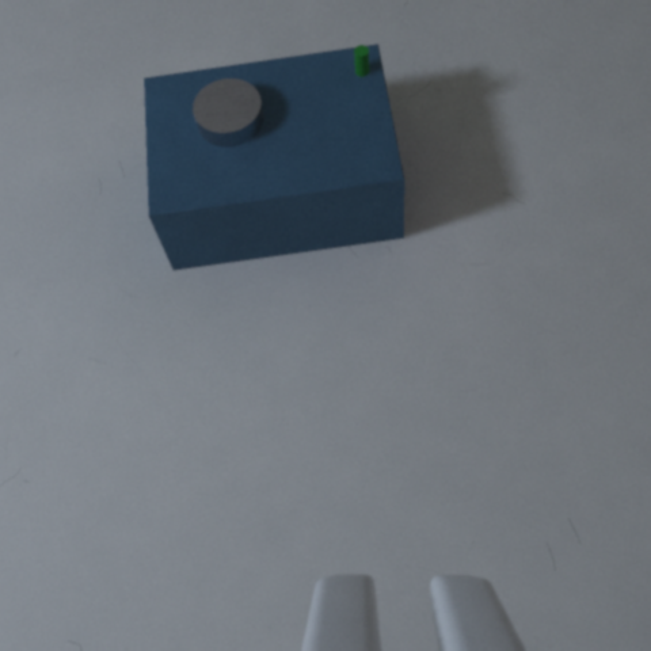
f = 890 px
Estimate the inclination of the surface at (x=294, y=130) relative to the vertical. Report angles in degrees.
90
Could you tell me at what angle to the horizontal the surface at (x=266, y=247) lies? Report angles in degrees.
90
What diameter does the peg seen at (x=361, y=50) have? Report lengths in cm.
0.6
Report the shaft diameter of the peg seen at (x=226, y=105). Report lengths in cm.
2.8
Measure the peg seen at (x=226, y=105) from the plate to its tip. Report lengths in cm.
0.9
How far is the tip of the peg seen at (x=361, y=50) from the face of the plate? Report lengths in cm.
1.2
